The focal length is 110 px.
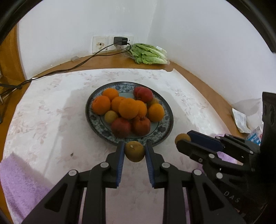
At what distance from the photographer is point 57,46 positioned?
26.3cm

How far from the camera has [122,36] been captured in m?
0.45

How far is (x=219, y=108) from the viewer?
0.35 meters

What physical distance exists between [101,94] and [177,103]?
20.2 centimetres

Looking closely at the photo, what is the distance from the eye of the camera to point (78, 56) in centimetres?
36.8

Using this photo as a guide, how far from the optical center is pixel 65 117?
176 mm

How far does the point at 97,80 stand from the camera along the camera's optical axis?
27.3 cm

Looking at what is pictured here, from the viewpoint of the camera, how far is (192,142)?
0.355ft

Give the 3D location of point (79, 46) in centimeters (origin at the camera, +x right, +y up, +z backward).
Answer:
(-24.0, 31.3, -34.0)

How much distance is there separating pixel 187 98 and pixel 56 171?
1.237 ft

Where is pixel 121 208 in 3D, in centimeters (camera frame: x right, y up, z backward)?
(-1.7, -12.5, -10.6)

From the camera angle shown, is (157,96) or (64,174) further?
(157,96)

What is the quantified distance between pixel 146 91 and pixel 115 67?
0.720 ft

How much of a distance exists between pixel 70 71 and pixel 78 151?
11.70 inches

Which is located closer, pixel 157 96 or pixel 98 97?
pixel 98 97

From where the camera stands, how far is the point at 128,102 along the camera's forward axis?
15.6 cm

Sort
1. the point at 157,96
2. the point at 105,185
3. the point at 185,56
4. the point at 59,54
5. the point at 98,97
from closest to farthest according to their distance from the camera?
the point at 105,185 → the point at 98,97 → the point at 157,96 → the point at 59,54 → the point at 185,56

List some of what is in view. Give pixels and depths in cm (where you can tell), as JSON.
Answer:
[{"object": "cable", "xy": [69, 69]}, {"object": "blue patterned plate", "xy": [96, 120], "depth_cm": 17.8}, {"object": "plugged charger", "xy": [120, 41], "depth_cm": 39.3}, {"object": "yellow-brown fruit", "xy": [135, 151], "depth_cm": 10.8}]
